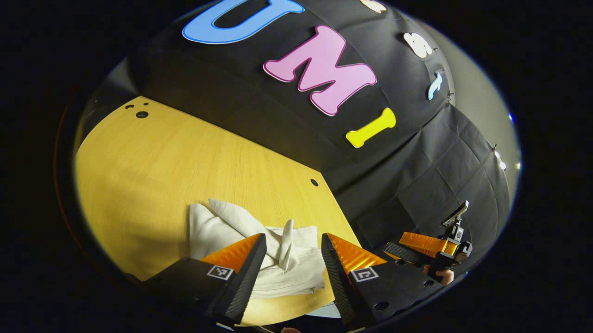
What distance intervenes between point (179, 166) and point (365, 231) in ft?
3.48

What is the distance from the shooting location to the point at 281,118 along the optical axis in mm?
530

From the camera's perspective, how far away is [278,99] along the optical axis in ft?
1.48

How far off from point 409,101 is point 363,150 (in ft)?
1.35

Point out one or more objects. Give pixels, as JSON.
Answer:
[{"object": "trousers", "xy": [278, 252]}, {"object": "worktop", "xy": [153, 157]}]

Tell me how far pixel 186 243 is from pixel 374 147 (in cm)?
88.4

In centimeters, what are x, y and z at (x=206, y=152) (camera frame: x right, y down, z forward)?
(-29.3, -6.1, 41.8)

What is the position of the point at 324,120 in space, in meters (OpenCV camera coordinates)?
(0.111, -0.217, 0.556)

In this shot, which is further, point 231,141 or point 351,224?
point 351,224

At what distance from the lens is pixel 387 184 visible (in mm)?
843

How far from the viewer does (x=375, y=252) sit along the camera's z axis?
2.342 ft

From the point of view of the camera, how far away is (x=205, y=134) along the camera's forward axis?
1.520 feet

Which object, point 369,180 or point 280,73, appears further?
point 369,180

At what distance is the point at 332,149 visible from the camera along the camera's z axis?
0.70 metres

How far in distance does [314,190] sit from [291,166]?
0.580 feet

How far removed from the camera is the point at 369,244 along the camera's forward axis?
783 mm

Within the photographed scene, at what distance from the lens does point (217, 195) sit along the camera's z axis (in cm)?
33.5

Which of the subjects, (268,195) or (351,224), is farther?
(351,224)
